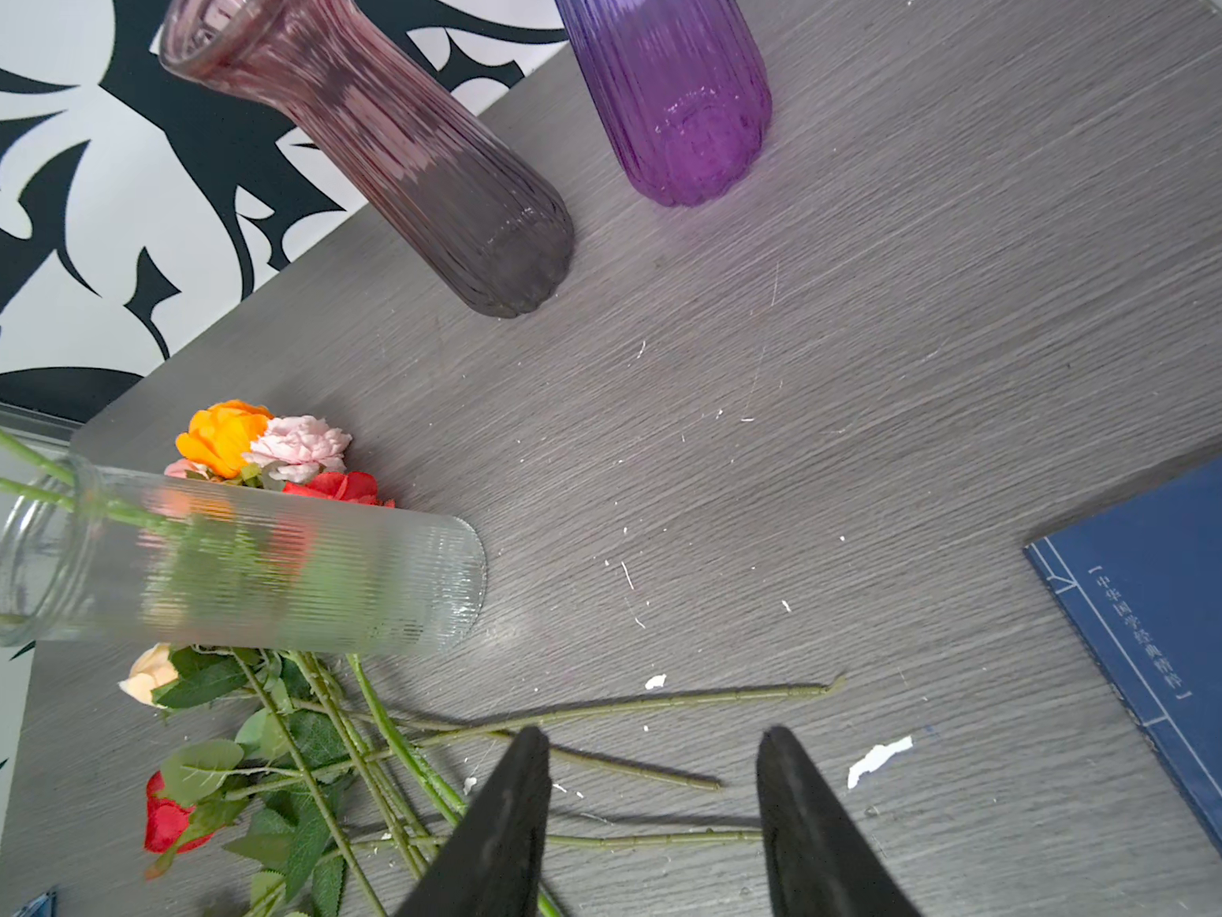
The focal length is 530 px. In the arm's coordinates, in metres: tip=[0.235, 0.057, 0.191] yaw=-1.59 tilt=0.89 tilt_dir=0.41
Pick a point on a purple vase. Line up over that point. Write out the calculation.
Purple vase: at (666, 51)
Spot straight below the gripper: (834, 676)
Error right in the image ≈ -0.036 m
Error up in the image ≈ 0.285 m
Image right, in the arm's axes = (cos(yaw), sin(yaw)) = (cos(-1.59), sin(-1.59)) = (-0.019, -1.000)
Image up, in the arm's axes = (-sin(yaw), cos(yaw)) = (1.000, -0.019)
Move = error right * image right + error up * image up = -0.036 * (-0.019, -1.000) + 0.285 * (1.000, -0.019) = (0.286, 0.031) m
New position = tip + move = (0.235, 0.057) + (0.286, 0.031) = (0.521, 0.088) m
Distance to move = sqrt(0.286^2 + 0.031^2) = 0.288 m
Lined up before moving (within 0.02 m)? 0.288 >= 0.02, so no
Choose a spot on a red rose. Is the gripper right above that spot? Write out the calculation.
Red rose: at (355, 481)
Spot straight below the gripper: (834, 676)
Error right in the image ≈ -0.322 m
Error up in the image ≈ 0.122 m
Image right, in the arm's axes = (cos(yaw), sin(yaw)) = (cos(-1.59), sin(-1.59)) = (-0.019, -1.000)
Image up, in the arm's axes = (-sin(yaw), cos(yaw)) = (1.000, -0.019)
Move = error right * image right + error up * image up = -0.322 * (-0.019, -1.000) + 0.122 * (1.000, -0.019) = (0.128, 0.320) m
New position = tip + move = (0.235, 0.057) + (0.128, 0.320) = (0.363, 0.377) m
Distance to move = sqrt(0.128^2 + 0.320^2) = 0.345 m
Lined up (within 0.02 m)? 0.345 >= 0.02, so no
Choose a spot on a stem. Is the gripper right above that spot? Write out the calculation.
Stem: at (314, 787)
Spot straight below the gripper: (834, 676)
Error right in the image ≈ -0.328 m
Error up in the image ≈ -0.067 m
Image right, in the arm's axes = (cos(yaw), sin(yaw)) = (cos(-1.59), sin(-1.59)) = (-0.019, -1.000)
Image up, in the arm's axes = (-sin(yaw), cos(yaw)) = (1.000, -0.019)
Move = error right * image right + error up * image up = -0.328 * (-0.019, -1.000) + (-0.067) * (1.000, -0.019) = (-0.061, 0.329) m
New position = tip + move = (0.235, 0.057) + (-0.061, 0.329) = (0.174, 0.386) m
Distance to move = sqrt((-0.061)^2 + 0.329^2) = 0.335 m
Lined up (within 0.02 m)? 0.335 >= 0.02, so no
